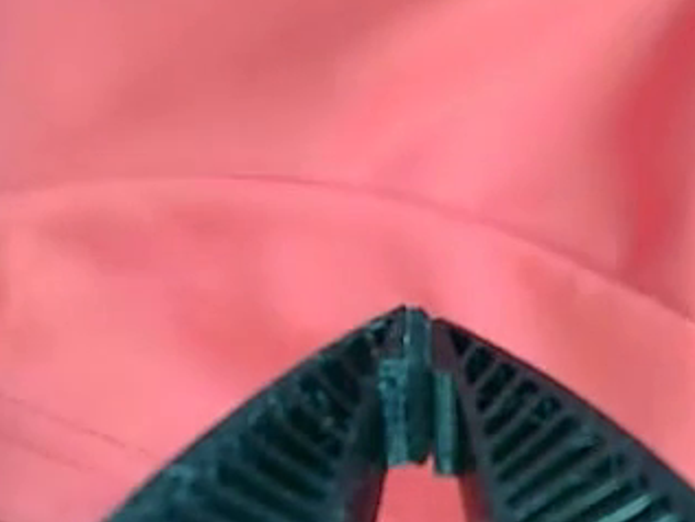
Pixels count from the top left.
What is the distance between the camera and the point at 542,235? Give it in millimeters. Approx. 183 mm
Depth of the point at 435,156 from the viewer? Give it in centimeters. Approx. 18.3 cm
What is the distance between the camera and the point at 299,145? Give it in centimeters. Approx. 18.1 cm
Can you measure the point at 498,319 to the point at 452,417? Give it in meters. Approx. 0.065 m
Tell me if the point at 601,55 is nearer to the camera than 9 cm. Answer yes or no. No
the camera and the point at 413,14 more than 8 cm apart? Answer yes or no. Yes
